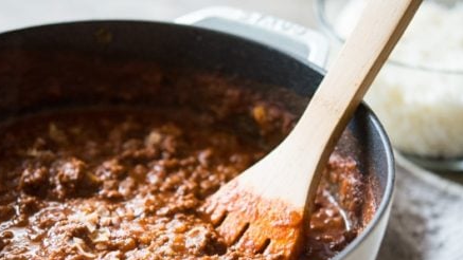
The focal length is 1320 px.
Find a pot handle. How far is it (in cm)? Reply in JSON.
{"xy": [264, 31], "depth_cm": 76.6}
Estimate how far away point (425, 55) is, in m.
0.866
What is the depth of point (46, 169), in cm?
74.6
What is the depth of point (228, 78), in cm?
78.4
